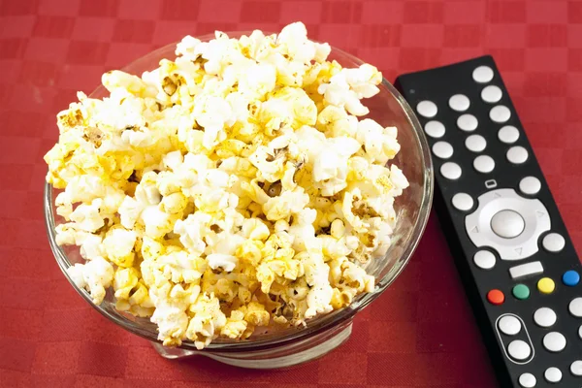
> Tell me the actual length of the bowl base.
approx. 9.8 centimetres
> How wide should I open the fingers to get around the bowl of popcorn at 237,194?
approx. 17.3 centimetres
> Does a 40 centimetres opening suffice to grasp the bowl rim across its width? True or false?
true
